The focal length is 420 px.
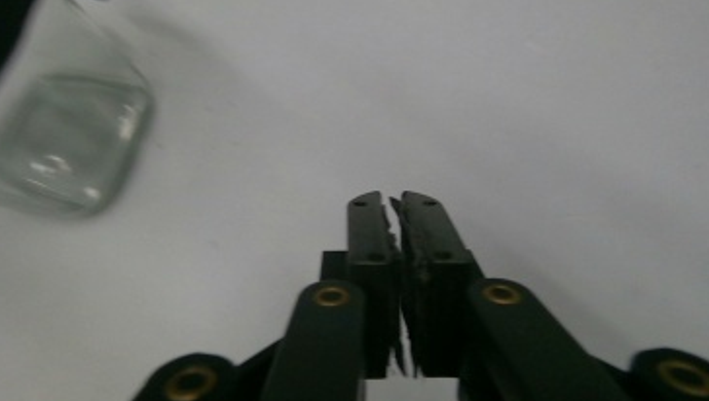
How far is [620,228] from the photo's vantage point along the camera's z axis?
15.2 centimetres

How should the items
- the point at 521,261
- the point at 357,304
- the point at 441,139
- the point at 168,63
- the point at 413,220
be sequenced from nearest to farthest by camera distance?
1. the point at 357,304
2. the point at 413,220
3. the point at 521,261
4. the point at 441,139
5. the point at 168,63

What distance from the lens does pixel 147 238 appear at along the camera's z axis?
0.183 metres

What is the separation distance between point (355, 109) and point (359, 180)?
1.33 inches

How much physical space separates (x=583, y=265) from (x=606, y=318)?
0.019m

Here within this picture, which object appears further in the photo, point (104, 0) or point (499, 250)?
point (104, 0)

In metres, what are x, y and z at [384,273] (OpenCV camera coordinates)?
(0.005, 0.013, 0.077)

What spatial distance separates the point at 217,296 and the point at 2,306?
10.0 cm

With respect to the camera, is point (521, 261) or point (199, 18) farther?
point (199, 18)

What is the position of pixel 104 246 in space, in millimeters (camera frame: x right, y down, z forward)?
(-110, 20, 186)

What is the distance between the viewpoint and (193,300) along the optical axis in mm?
171

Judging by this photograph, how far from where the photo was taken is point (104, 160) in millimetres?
199

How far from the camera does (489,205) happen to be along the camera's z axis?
162 mm

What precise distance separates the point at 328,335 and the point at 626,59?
0.589ft

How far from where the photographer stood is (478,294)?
6.9cm

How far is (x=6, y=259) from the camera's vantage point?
19.1cm

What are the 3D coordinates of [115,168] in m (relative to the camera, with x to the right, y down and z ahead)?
(-0.112, -0.015, 0.197)

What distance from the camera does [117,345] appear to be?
0.555ft

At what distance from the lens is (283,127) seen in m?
0.191

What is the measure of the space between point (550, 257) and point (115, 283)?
175mm

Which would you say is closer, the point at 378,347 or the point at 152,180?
the point at 378,347

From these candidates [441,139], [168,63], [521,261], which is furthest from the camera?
[168,63]

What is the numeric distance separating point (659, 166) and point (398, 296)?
13.3 centimetres
